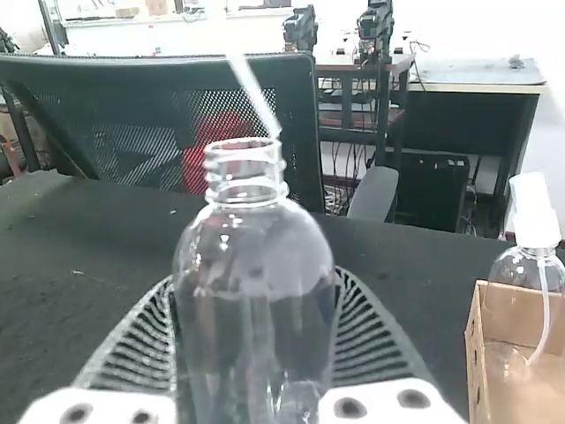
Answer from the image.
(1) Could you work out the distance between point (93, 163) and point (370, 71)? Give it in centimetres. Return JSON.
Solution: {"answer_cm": 92.8}
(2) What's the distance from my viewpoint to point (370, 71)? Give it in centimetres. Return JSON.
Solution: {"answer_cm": 130.7}
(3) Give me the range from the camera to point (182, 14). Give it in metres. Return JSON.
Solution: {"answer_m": 1.903}
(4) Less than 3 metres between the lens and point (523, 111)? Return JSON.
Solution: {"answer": true}
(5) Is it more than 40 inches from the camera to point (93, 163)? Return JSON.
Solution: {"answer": false}
